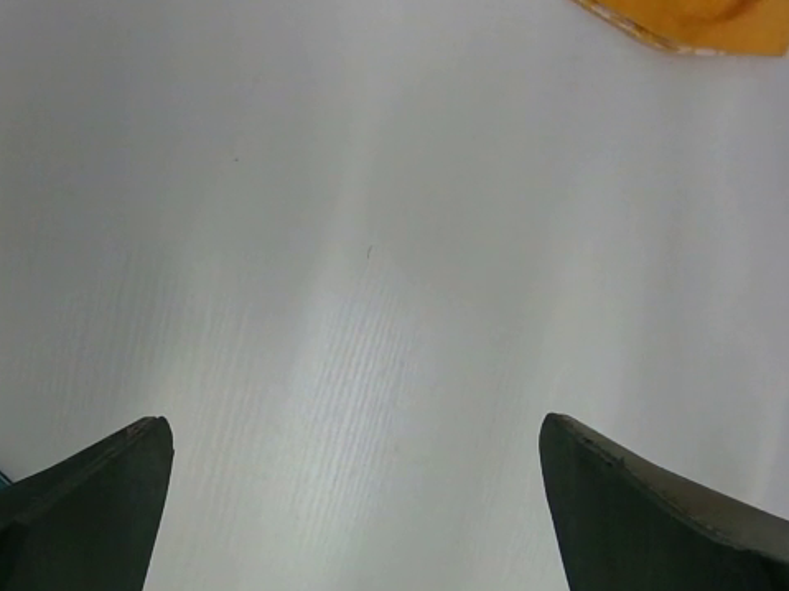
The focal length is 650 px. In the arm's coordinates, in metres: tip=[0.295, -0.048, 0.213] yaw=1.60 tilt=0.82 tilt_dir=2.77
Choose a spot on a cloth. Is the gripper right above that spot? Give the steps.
Cloth: pixel (682, 0)
Spot straight below the gripper: (214, 337)
Gap right in the picture ≈ 0.292 m
Gap up in the picture ≈ 0.197 m
Picture right, in the arm's axes = (cos(yaw), sin(yaw)) = (cos(1.60), sin(1.60)) = (-0.029, 1.000)
Picture up, in the arm's axes = (-sin(yaw), cos(yaw)) = (-1.000, -0.029)
Move = gap right × picture right + gap up × picture up = 0.292 × (-0.029, 1.000) + 0.197 × (-1.000, -0.029) = (-0.205, 0.286) m
Goal = tip + move = (0.295, -0.048) + (-0.205, 0.286) = (0.090, 0.238) m
Length of the move = √((-0.205)² + 0.286²) = 0.352 m
Lined up (within 0.02 m)? 0.352 ≥ 0.02, so no
